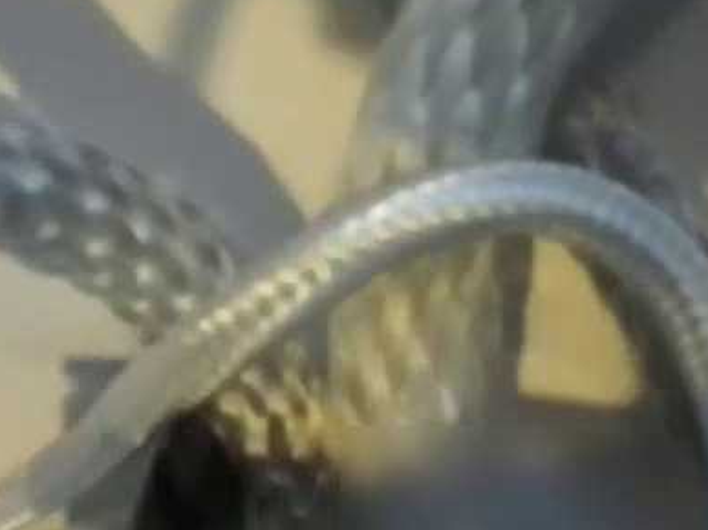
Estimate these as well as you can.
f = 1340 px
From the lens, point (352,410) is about 142 mm away.
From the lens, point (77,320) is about 172 mm away.
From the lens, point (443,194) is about 128 mm away.
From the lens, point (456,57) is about 133 mm away.
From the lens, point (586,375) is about 147 mm away.
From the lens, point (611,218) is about 130 mm away.
